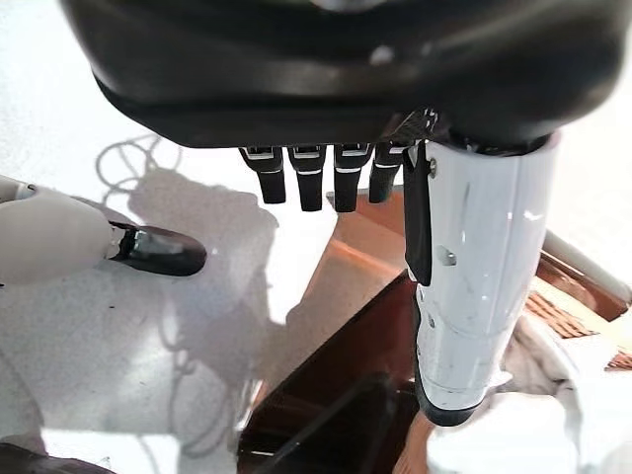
Input: What's the depth to point [606, 311]? Measure in cm.
Output: 37.9cm
Input: point [224, 378] vs point [6, 311], which is further away
Output: point [224, 378]
Input: How long would a straight line from point [224, 378] to point [6, 311] be? Measure in cm.
Output: 28.8cm
Input: Quick check: how far is point [606, 311] from point [295, 324]? Measure in cm.
Output: 42.5cm
Input: Checking: how far is point [138, 426] from my camera right now? Measure in cm.
Output: 43.9cm
